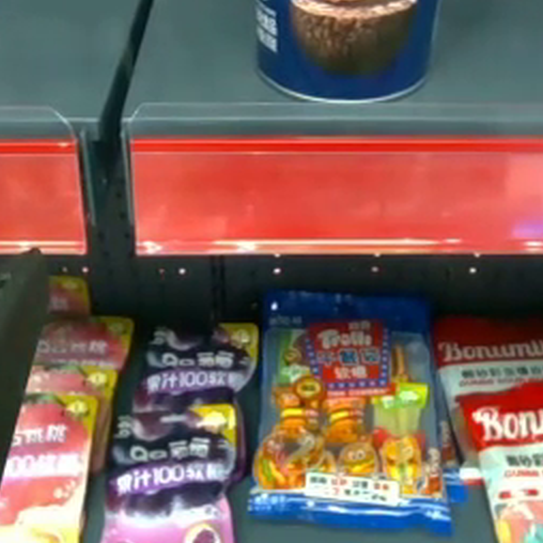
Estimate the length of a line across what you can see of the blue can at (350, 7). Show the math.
Actual size ≈ 6.7 cm
Opposite edges: (257, 7), (437, 7)
Apparent size = 437 - 257 = 180 px
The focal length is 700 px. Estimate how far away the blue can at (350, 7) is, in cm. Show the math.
Depth = focal length × actual size / apparent size = 700 × 6.7 / 180 = 26.1 cm
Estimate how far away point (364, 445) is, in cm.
57.7
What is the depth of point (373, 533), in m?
0.545
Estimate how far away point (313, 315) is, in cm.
66.7
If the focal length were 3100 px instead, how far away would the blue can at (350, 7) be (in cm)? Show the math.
Depth = focal length × actual size / apparent size = 3100 × 6.7 / 180 = 115.4 cm
